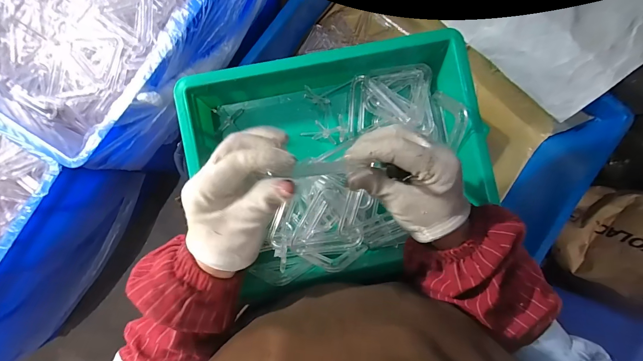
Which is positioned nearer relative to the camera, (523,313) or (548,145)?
(523,313)

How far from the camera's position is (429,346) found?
197 millimetres

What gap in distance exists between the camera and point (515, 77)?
30.85 inches

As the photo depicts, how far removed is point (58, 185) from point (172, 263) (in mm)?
403

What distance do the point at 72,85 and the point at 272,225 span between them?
0.495m

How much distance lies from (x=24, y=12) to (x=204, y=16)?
34.5cm

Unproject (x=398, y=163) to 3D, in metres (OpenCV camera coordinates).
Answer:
(0.058, -0.013, 0.231)

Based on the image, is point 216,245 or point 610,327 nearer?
point 216,245

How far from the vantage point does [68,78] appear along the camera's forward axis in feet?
1.833

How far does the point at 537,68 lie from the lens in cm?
75.7

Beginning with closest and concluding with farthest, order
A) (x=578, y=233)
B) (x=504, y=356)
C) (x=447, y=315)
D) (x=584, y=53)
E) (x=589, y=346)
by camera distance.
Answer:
(x=504, y=356), (x=447, y=315), (x=589, y=346), (x=584, y=53), (x=578, y=233)

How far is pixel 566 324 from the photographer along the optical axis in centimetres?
85.8

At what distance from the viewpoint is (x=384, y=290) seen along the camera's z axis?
28.2 cm

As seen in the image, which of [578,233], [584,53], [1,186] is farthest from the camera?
[578,233]

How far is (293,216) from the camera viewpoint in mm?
411

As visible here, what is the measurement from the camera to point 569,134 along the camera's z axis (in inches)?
36.65

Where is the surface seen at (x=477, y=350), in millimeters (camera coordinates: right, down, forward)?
(108, 117, 209)

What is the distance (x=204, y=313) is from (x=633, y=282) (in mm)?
1131

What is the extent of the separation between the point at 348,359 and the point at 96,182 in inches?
23.93

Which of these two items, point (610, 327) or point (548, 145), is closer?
point (610, 327)

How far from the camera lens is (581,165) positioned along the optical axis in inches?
31.48

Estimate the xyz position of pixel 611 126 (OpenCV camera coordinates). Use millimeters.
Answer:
(774, -143, 812)

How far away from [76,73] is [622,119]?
1263 mm
